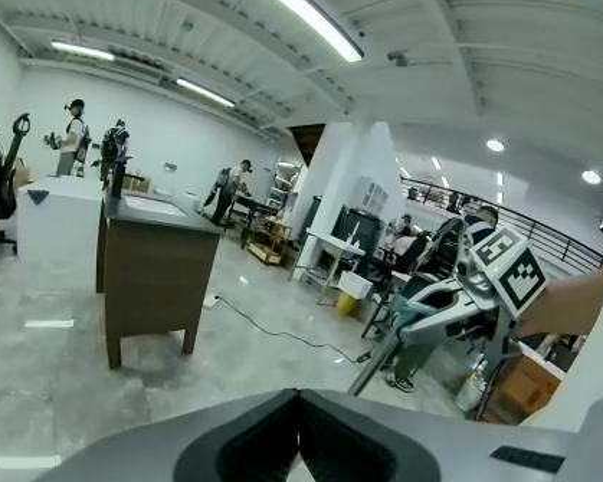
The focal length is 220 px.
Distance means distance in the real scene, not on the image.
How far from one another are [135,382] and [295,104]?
469.5 cm

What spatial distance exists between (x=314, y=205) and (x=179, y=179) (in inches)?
111.93

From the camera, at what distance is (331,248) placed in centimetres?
276.7

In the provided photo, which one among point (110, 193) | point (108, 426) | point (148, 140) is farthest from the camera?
point (148, 140)

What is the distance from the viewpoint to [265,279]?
2673 millimetres

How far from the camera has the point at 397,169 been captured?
5282 millimetres

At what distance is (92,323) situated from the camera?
901mm

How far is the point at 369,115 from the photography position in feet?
10.069

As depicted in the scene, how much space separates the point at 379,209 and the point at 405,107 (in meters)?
2.735

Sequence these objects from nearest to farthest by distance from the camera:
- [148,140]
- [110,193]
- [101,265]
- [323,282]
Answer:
[110,193], [101,265], [323,282], [148,140]

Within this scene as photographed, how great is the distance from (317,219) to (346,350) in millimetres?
1967

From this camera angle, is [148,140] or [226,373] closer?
[226,373]

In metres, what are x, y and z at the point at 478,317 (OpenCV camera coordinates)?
(0.212, 0.080, 0.209)

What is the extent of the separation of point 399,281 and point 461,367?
3.656 feet

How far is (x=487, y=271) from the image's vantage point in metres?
0.200

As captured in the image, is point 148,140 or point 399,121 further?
point 148,140

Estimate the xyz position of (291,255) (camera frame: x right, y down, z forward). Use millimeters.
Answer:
(-165, 232, 3588)

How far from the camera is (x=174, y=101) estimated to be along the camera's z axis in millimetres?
3708

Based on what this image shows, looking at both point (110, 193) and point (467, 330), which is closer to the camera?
point (467, 330)

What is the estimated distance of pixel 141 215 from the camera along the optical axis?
2.334 feet

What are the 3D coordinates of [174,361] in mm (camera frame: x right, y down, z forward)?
(-683, 621, 939)

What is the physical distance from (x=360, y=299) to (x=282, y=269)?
1.342 metres

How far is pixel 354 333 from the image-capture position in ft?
6.989
